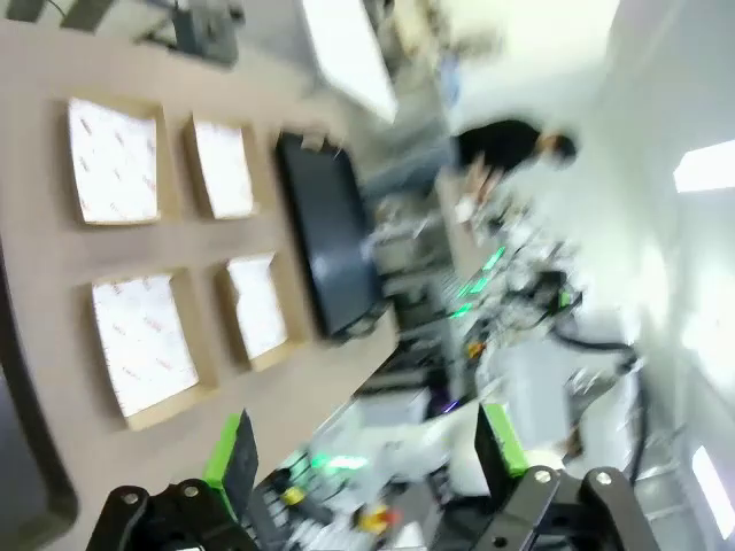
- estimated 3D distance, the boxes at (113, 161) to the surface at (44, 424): 28 centimeters.
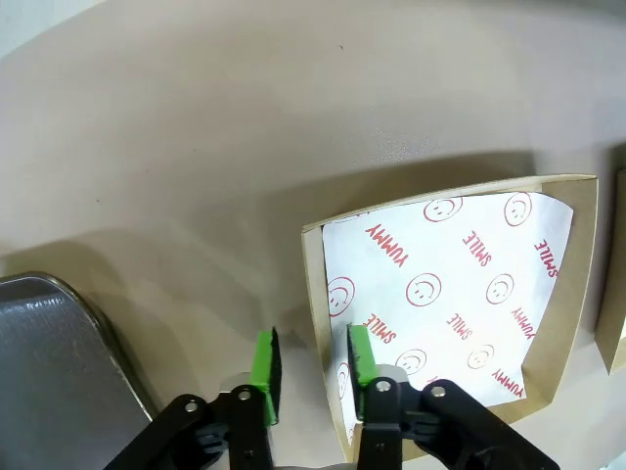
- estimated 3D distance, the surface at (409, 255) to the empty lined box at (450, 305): 4 centimeters.
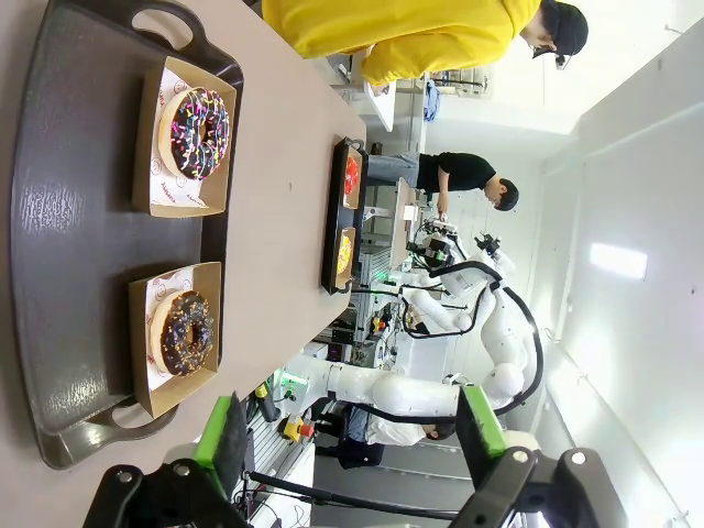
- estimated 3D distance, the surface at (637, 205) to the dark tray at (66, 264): 347 centimeters.
